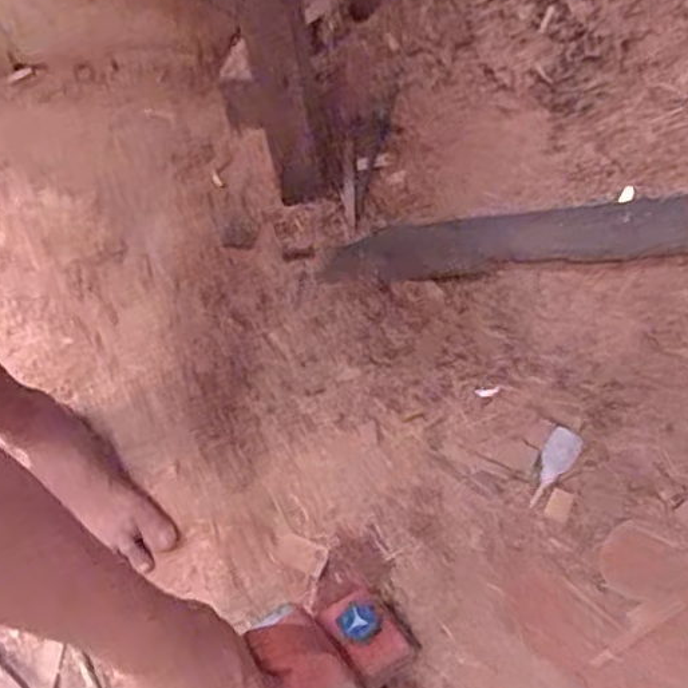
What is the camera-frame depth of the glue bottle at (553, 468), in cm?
84.9
